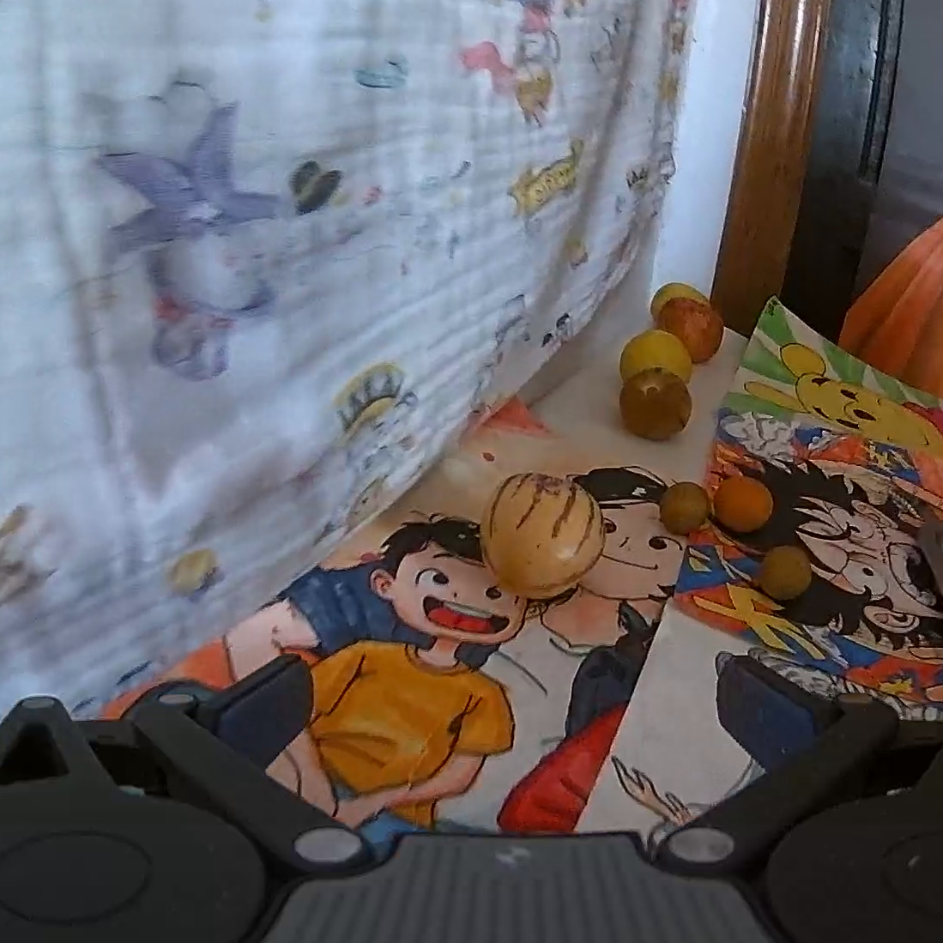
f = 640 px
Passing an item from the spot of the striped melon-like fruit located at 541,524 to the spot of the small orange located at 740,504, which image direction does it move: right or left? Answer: right
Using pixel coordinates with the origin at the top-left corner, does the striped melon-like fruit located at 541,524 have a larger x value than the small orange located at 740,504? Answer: no
